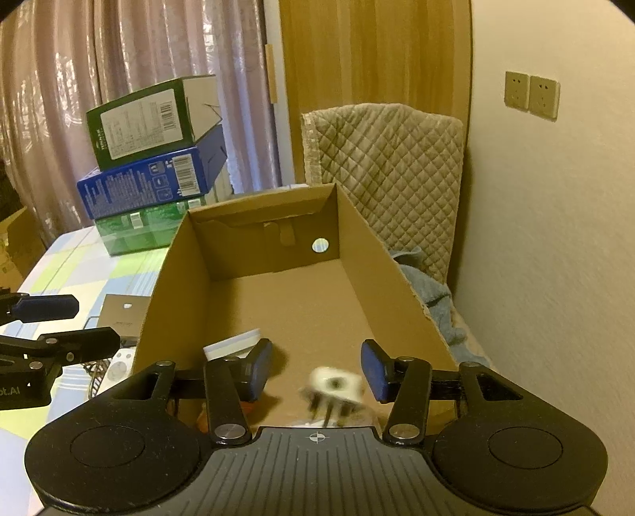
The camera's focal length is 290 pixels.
(1) How far is the point at (300, 318) from me, looking through this camera in millimetres? Just the number.
Solution: 385
(2) From where the camera stands, is the point at (156, 270) or the point at (483, 372) closer?
Solution: point at (483, 372)
(3) So how far is the point at (300, 318) from the point at (479, 329) in millimetres? Just the number.
Solution: 722
(4) Tell which is farther away: the point at (346, 118) or the point at (82, 385).
Solution: point at (346, 118)
(5) How far is the point at (214, 462) from me, looking through this camera in millimetres? Just the number.
Solution: 47
(6) What's the range from the camera to the point at (479, 329) in millimetres? Just the number.
Solution: 843
